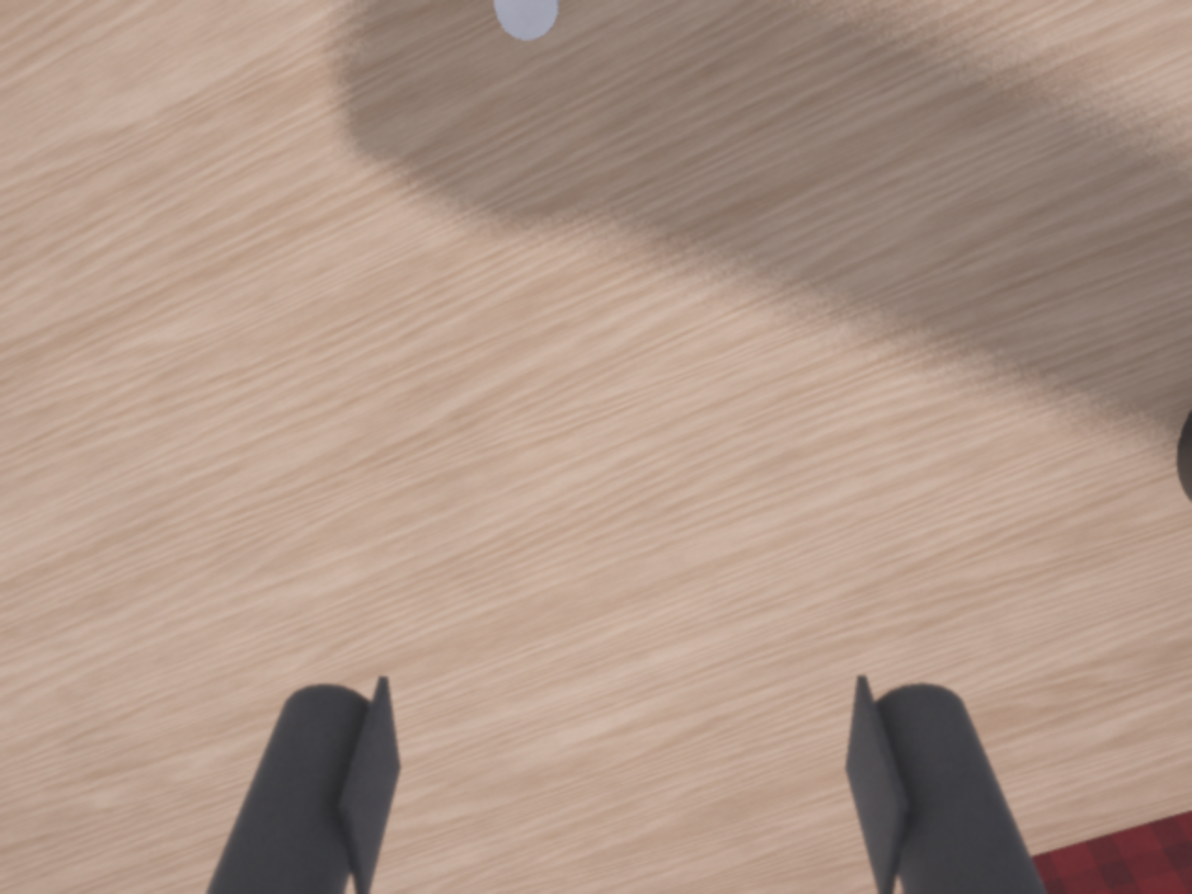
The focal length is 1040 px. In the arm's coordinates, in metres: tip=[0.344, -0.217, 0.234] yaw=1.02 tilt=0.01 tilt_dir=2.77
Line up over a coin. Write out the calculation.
Coin: at (526, 17)
Spot straight below the gripper: (619, 171)
Gap right in the picture ≈ -0.031 m
Gap up in the picture ≈ 0.052 m
Picture right, in the arm's axes = (cos(yaw), sin(yaw)) = (cos(1.02), sin(1.02)) = (0.523, 0.852)
Picture up, in the arm's axes = (-sin(yaw), cos(yaw)) = (-0.852, 0.523)
Move = gap right × picture right + gap up × picture up = -0.031 × (0.523, 0.852) + 0.052 × (-0.852, 0.523) = (-0.061, 0.001) m
New position = tip + move = (0.344, -0.217) + (-0.061, 0.001) = (0.283, -0.216) m
Distance to move = √((-0.061)² + 0.001²) = 0.061 m
Lined up already (within 0.02 m)? 0.061 ≥ 0.02, so no
